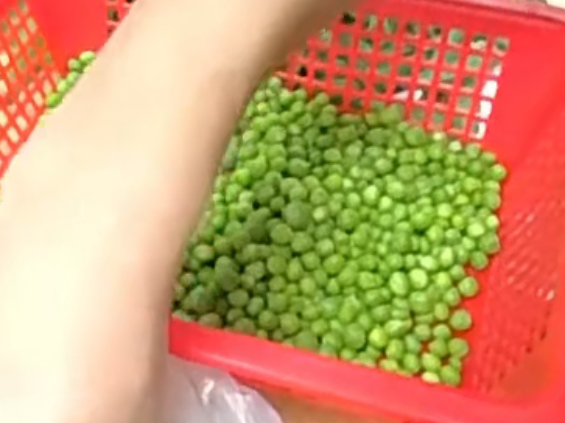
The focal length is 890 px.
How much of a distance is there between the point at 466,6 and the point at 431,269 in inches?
4.97

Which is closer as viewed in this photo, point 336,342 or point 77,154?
point 77,154

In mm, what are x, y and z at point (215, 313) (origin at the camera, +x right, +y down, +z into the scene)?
(-29, 44, 383)

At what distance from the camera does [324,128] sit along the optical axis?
45.8 centimetres

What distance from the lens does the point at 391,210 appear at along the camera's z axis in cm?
42.3

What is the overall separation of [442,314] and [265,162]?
111mm

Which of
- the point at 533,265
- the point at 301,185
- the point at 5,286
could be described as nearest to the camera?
the point at 5,286

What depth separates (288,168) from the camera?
0.432 meters

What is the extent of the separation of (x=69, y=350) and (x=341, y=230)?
186 millimetres

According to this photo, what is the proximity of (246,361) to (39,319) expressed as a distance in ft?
0.251

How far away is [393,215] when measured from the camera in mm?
422

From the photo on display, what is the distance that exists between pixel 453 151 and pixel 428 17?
6.9 centimetres

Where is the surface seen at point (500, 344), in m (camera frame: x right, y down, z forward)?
(0.090, 0.055, 0.371)

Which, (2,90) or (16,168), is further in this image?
(2,90)

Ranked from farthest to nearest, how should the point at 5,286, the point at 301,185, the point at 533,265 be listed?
the point at 301,185
the point at 533,265
the point at 5,286

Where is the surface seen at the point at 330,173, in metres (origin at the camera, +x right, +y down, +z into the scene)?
(0.023, -0.018, 0.427)

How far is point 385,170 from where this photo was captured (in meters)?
0.438

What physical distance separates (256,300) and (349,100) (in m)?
0.134

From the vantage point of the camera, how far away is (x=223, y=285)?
15.30 inches

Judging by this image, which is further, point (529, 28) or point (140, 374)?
point (529, 28)

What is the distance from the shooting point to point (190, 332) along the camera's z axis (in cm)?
30.5

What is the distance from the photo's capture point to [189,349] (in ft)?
0.985

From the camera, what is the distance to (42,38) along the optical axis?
1.504ft
